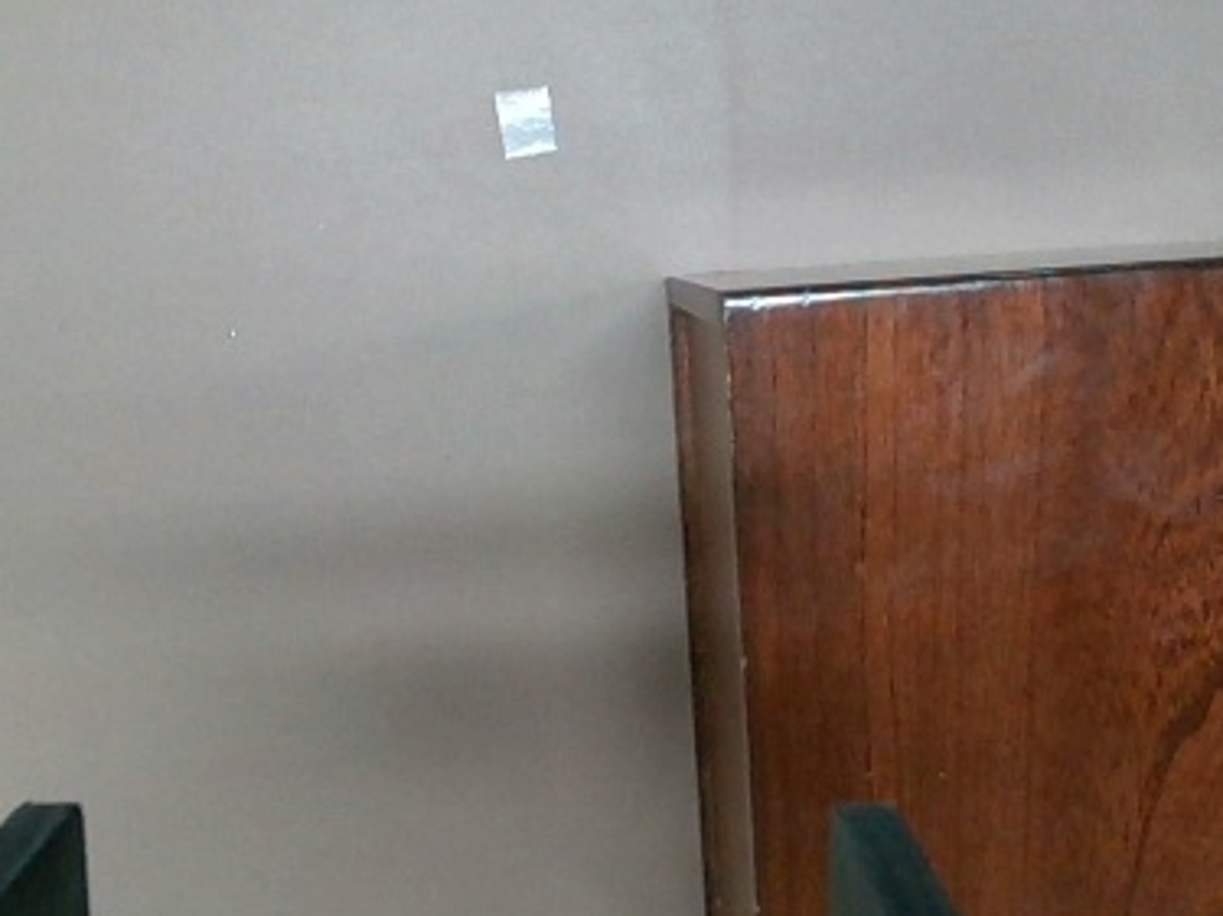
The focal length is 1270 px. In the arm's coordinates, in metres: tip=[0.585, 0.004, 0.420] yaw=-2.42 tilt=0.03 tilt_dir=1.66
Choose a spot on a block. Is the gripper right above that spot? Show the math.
Block: at (1152, 572)
Going straight down, the gripper lands at: (538, 401)
Error right in the picture ~ 0.190 m
Error up in the picture ~ -0.028 m
Picture right, in the arm's axes = (cos(yaw), sin(yaw)) = (cos(-2.42), sin(-2.42)) = (-0.751, -0.661)
Picture up, in the arm's axes = (-sin(yaw), cos(yaw)) = (0.661, -0.751)
Move = error right * picture right + error up * picture up = 0.190 * (-0.751, -0.661) + (-0.028) * (0.661, -0.751) = (-0.161, -0.105) m
Target = tip + move = (0.585, 0.004) + (-0.161, -0.105) = (0.424, -0.101) m
Length of the move = sqrt((-0.161)**2 + (-0.105)**2) = 0.192 m
Lined up (within 0.02 m)? 0.192 >= 0.02, so no
